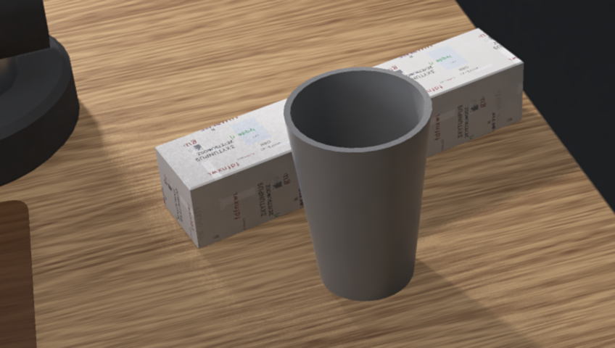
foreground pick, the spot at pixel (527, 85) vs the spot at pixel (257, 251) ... the spot at pixel (257, 251)
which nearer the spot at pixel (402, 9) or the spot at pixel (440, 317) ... the spot at pixel (440, 317)
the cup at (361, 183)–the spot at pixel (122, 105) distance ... 23.8 cm
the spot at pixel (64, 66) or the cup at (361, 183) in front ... the cup at (361, 183)
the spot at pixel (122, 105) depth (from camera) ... 79.1 cm
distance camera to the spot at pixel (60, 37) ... 85.5 cm
